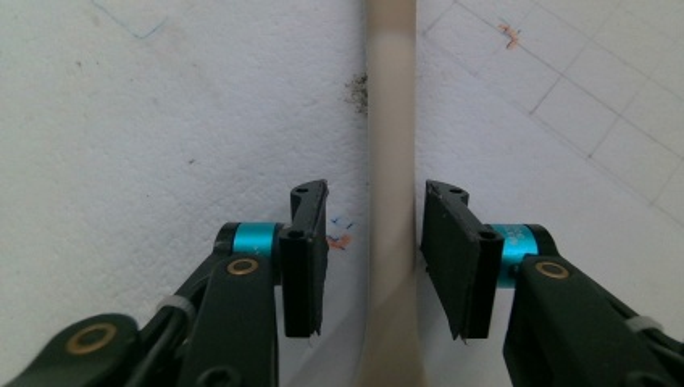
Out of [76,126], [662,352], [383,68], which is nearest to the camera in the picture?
[662,352]

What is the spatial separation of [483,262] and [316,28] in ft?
0.340

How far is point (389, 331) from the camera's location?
8.6 centimetres

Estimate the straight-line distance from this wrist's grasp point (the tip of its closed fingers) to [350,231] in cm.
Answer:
0.8

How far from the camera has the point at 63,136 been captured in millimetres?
120

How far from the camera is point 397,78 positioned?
0.099 metres

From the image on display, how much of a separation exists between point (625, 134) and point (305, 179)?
110mm

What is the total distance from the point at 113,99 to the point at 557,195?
0.156m

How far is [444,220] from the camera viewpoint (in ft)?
0.269

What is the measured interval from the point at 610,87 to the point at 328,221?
111 millimetres

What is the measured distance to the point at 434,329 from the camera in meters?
0.106

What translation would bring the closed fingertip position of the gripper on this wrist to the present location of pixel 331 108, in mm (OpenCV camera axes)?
(-13, -37, 9)

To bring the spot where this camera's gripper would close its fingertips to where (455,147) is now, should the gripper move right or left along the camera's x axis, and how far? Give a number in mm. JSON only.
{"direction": "right", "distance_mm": 29}

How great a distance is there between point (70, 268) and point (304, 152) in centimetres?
8.3

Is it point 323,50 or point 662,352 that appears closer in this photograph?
point 662,352

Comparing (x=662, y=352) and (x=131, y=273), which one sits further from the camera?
(x=131, y=273)

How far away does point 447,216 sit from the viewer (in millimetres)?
81

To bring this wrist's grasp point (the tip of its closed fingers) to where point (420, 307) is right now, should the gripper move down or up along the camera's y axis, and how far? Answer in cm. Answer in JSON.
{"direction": "down", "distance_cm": 2.7}

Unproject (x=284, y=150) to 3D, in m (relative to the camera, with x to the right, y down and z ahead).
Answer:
(-0.019, -0.014, 0.119)

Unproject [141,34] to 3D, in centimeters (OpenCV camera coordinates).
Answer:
(-7.5, -5.9, 13.0)

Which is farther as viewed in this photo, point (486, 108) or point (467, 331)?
point (486, 108)

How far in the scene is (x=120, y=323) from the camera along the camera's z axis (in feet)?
0.184

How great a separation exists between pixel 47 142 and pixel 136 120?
3.1 cm

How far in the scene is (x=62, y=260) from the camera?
11.1 cm

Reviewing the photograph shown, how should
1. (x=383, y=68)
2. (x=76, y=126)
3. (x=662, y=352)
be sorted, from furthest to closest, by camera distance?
(x=76, y=126)
(x=383, y=68)
(x=662, y=352)

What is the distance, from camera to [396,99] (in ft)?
0.318

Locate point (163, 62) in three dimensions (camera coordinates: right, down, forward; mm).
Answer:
(-65, -48, 127)
